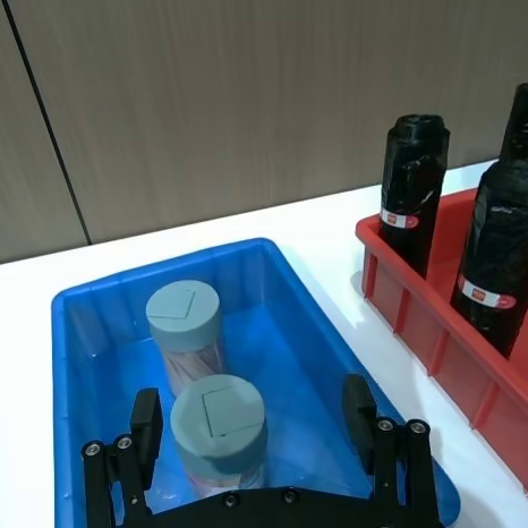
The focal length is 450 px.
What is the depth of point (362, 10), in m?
0.446
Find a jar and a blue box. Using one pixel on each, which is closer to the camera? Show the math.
Jar: pixel (216, 415), depth ≈ 21.9 cm
Blue box: pixel (284, 347), depth ≈ 35.7 cm
Comparison: 21.9 < 35.7
Closer to the camera: jar
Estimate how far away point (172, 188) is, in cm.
50.3
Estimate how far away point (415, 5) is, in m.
0.457
